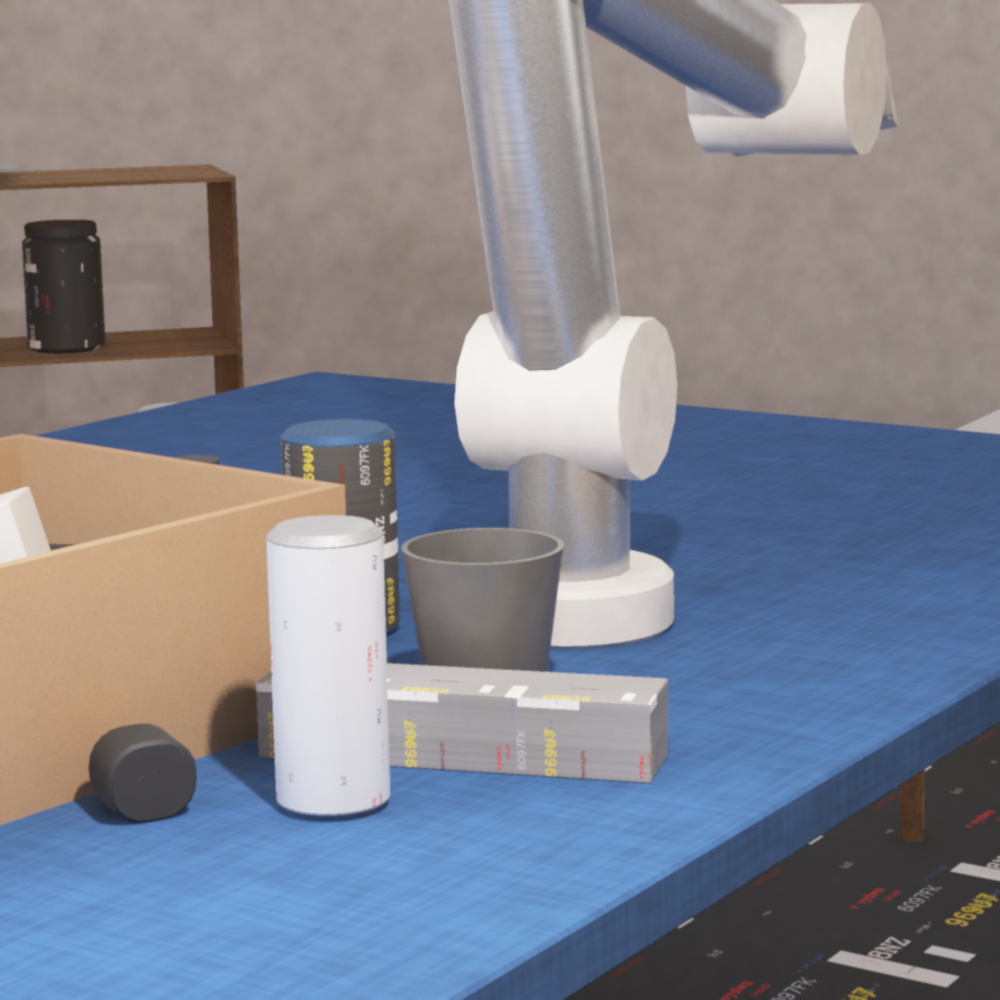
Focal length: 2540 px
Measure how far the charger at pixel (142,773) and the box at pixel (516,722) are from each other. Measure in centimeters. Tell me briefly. 18 cm
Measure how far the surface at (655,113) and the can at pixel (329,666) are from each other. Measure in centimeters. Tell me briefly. 340 cm
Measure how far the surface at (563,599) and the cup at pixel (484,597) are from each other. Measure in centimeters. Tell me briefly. 17 cm
